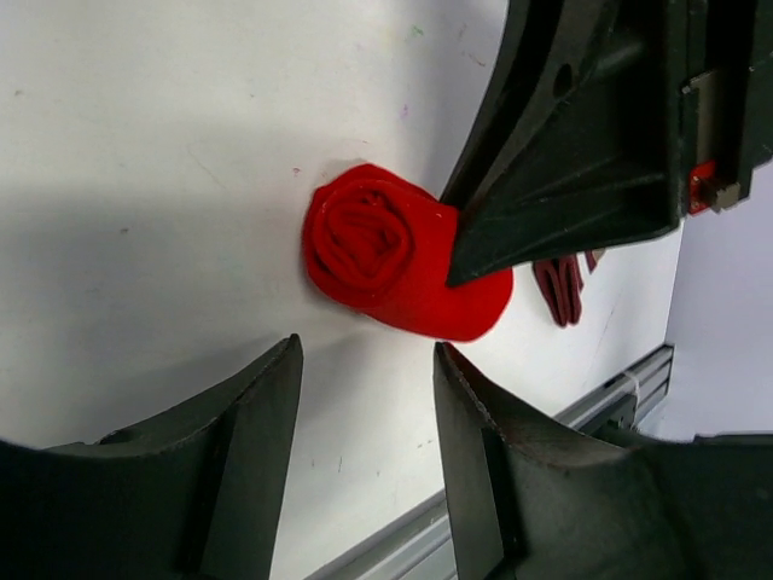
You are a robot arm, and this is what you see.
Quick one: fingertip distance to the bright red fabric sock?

1.4 in

